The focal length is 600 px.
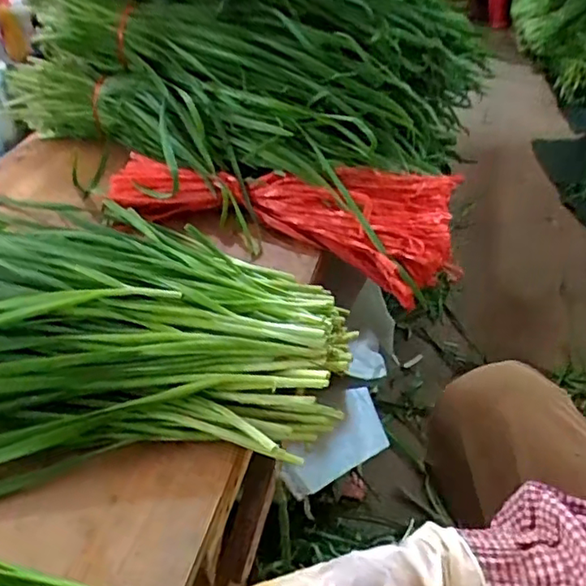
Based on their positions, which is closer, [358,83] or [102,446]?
[102,446]

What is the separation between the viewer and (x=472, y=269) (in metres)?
1.199

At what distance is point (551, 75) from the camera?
1443 millimetres

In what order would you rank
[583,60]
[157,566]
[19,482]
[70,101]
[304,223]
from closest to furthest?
[157,566], [19,482], [304,223], [70,101], [583,60]

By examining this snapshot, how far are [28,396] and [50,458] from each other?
44 mm

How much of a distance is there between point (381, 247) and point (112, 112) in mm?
359

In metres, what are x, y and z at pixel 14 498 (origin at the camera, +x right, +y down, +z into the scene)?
(-0.179, 0.132, 0.382)

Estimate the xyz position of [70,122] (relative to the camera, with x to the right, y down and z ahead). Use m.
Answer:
(-0.262, -0.201, 0.701)

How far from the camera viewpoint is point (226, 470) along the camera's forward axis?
0.382 m

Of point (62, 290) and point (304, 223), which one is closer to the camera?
point (62, 290)

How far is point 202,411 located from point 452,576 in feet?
0.617

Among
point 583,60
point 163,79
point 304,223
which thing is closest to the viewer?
point 304,223

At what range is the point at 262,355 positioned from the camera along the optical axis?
392 mm

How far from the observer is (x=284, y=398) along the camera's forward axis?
15.46 inches

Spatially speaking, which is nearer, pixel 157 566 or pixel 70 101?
pixel 157 566

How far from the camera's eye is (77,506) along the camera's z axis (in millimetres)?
376

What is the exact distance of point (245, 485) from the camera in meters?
0.467

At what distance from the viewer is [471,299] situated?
1.053m

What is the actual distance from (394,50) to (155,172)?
0.862 feet

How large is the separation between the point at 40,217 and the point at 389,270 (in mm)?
367

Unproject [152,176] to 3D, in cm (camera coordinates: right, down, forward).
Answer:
(-14.0, -11.6, 59.1)

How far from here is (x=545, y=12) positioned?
1.325 meters

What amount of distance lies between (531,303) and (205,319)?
0.843 metres
